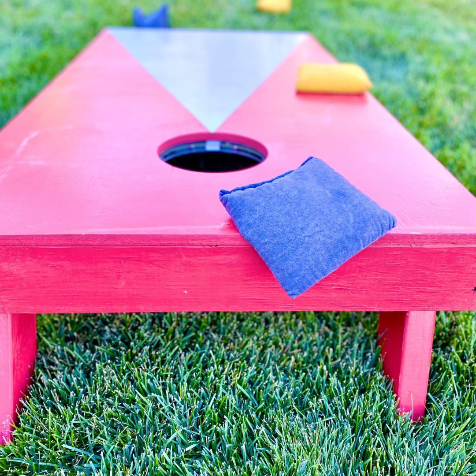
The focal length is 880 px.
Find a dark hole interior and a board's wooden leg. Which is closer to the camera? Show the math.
Dark hole interior: pixel (212, 156), depth: about 125.9 cm
Board's wooden leg: pixel (408, 355), depth: about 96.2 cm
Compare the depths: 96.2 < 125.9
Answer: board's wooden leg
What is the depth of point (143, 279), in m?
0.916
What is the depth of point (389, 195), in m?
0.980
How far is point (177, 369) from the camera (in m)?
1.015
